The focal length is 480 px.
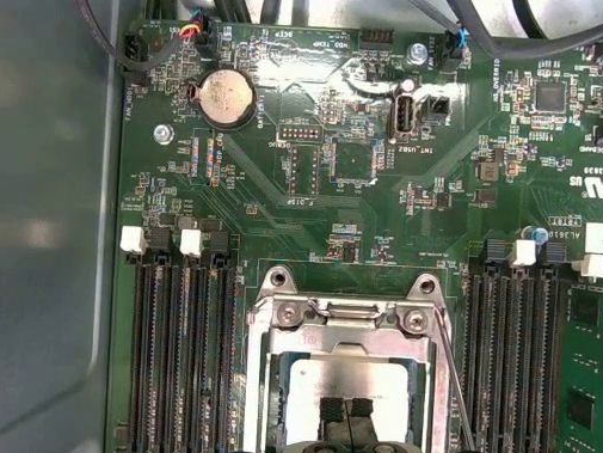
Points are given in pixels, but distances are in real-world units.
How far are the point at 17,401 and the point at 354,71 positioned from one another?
0.501ft

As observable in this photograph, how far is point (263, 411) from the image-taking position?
17.5 centimetres

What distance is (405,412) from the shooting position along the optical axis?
0.17 metres

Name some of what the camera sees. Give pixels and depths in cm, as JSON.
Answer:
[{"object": "seated cpu", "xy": [305, 384], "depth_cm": 16.9}, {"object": "cpu cover", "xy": [346, 317], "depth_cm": 17.1}]

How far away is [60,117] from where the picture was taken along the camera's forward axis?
14.6 centimetres

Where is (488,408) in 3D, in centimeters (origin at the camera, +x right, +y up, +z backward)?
(7.0, -6.8, -17.2)

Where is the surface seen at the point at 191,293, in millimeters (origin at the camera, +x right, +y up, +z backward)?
(-40, -25, -177)

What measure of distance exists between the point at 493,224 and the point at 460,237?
0.01 meters

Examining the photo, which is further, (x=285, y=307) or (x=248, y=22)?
(x=248, y=22)

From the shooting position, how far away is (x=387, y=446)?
11.5 cm

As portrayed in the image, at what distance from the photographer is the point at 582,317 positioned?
15.7cm

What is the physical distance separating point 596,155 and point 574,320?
0.06 meters

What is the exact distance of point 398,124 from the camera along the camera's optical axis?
168mm

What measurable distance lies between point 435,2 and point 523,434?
17.2 centimetres

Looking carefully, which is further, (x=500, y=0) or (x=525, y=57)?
(x=500, y=0)

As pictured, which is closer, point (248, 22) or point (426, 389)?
point (426, 389)

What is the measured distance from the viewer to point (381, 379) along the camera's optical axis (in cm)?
16.8

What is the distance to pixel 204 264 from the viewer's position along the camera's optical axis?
0.573 feet
